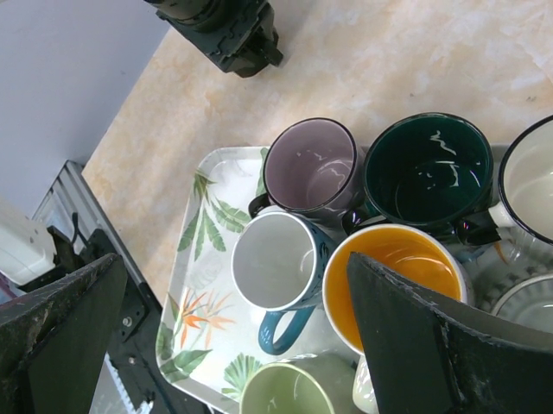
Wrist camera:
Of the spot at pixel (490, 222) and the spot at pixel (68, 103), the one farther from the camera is the spot at pixel (68, 103).
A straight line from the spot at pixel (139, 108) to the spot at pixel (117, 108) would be 129 millimetres long.
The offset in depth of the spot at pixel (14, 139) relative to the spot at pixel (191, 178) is 106 millimetres.
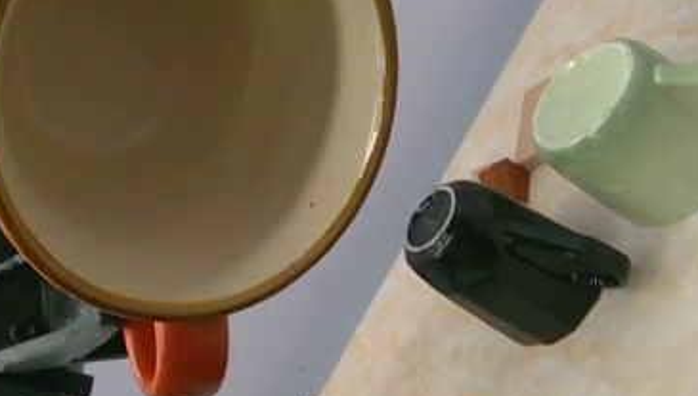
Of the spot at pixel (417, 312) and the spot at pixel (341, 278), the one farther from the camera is the spot at pixel (341, 278).
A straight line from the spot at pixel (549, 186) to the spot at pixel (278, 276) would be 557 millimetres long.
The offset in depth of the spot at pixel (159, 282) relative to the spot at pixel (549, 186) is -537 millimetres.
